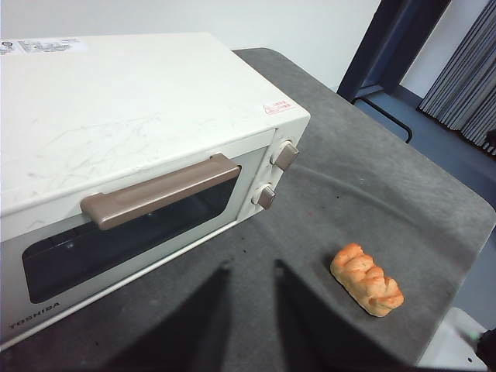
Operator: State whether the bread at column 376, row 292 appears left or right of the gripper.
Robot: right
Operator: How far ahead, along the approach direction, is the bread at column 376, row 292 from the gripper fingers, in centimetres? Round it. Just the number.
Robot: 28
